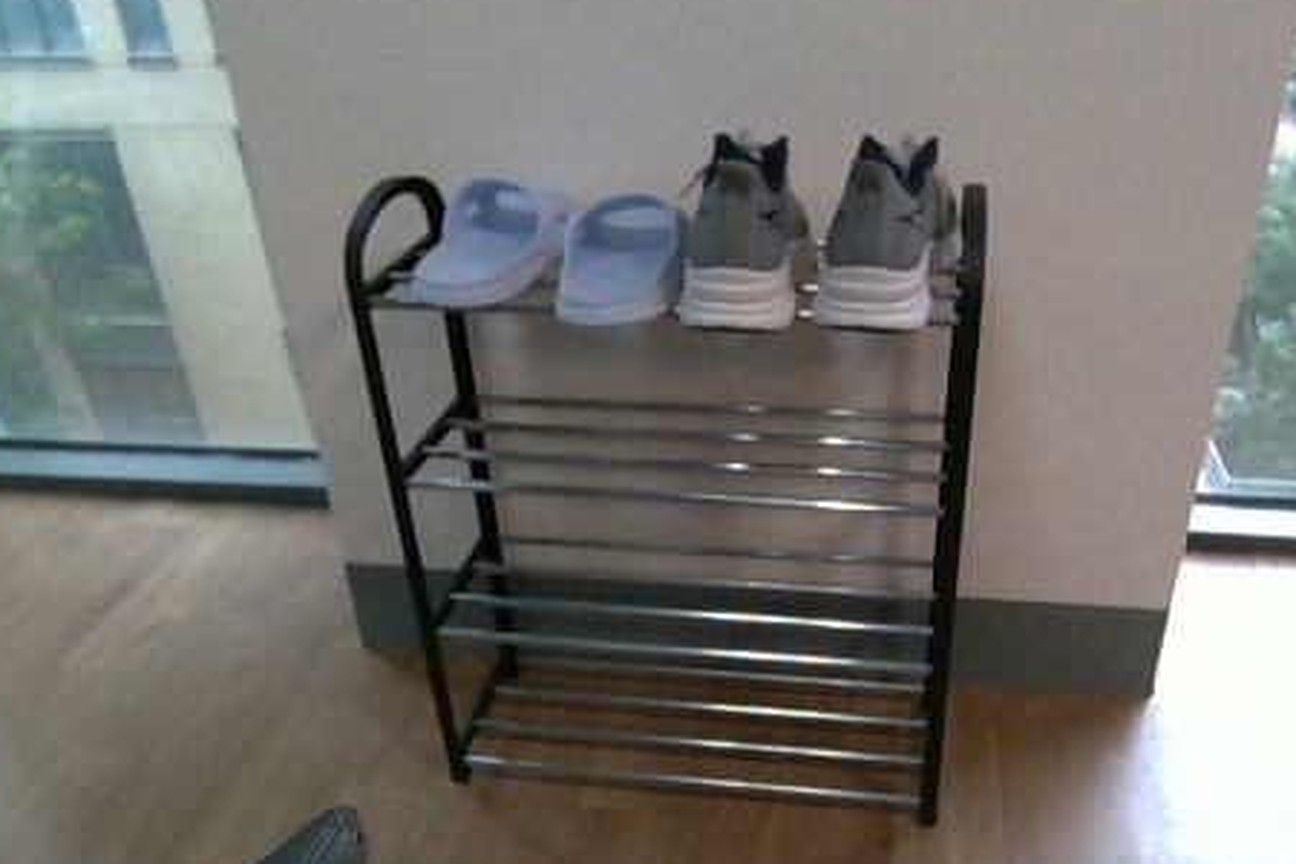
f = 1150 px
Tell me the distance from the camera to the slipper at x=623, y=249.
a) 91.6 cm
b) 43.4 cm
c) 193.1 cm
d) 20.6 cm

a)

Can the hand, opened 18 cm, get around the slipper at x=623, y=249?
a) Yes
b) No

a)

